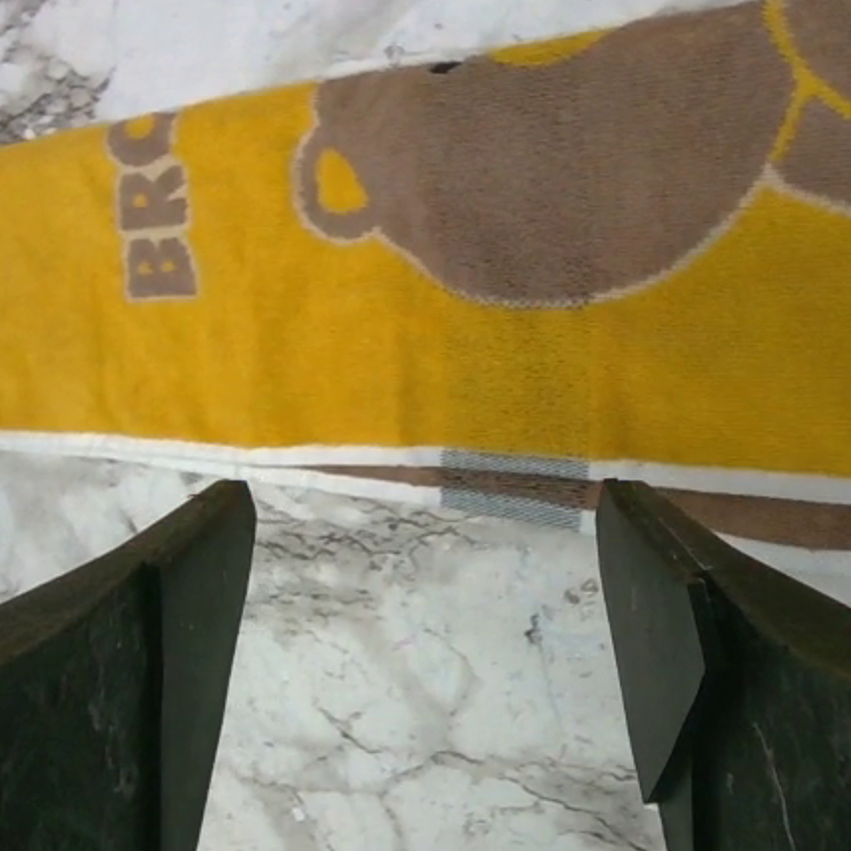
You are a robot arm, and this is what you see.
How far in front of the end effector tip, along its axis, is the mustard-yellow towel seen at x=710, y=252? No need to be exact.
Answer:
8 cm
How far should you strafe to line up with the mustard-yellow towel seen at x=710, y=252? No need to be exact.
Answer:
right: 7 cm
